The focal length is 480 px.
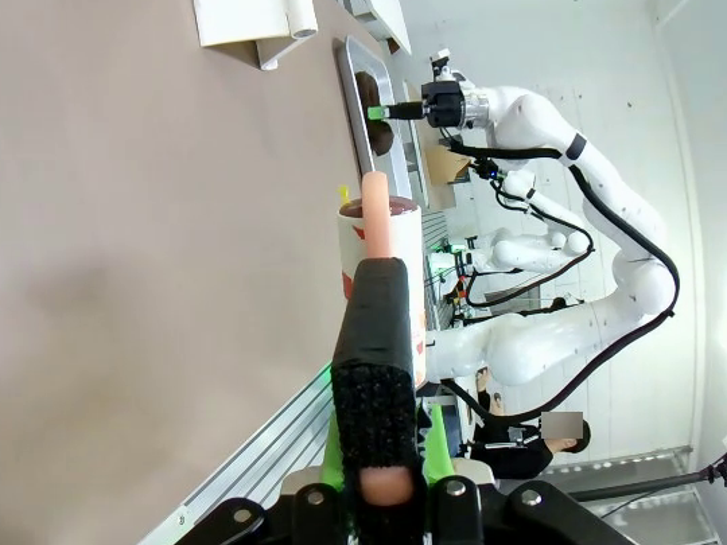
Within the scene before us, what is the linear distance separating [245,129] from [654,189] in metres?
4.006

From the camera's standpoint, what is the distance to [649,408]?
149.64 inches

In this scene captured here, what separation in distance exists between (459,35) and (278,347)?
411.6 centimetres

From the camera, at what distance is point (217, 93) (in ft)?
1.385

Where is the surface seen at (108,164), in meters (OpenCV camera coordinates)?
(-0.166, -0.073, 0.284)

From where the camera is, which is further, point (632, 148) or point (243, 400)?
point (632, 148)

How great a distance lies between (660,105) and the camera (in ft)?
11.042

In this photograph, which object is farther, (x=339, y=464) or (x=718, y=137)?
(x=718, y=137)

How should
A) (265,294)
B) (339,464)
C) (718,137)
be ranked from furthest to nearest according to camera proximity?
1. (718,137)
2. (265,294)
3. (339,464)

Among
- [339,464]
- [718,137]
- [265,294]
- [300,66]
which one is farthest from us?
[718,137]

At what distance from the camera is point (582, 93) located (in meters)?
3.613

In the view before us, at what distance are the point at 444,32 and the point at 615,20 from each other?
1.501 m

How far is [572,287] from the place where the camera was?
3793 millimetres

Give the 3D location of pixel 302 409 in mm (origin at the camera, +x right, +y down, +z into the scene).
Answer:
(-66, 146, 502)

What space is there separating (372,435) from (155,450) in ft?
0.802

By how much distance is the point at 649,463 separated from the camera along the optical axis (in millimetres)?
3854

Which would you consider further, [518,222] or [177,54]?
[518,222]

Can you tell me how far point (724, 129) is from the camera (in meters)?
2.569

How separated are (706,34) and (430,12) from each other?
227.9 cm

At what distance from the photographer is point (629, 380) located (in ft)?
12.582

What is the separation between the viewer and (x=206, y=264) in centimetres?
37.9

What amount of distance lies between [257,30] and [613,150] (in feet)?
12.936

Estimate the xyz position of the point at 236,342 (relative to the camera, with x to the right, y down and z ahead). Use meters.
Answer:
(-0.109, 0.059, 0.402)
